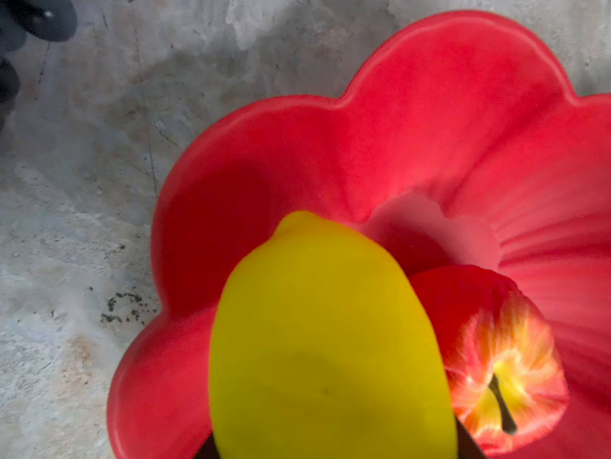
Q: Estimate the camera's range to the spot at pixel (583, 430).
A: About 6.2 inches.
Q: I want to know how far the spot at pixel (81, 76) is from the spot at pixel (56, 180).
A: About 1.7 inches.
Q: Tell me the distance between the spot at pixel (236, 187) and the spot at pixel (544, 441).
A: About 8.3 inches.
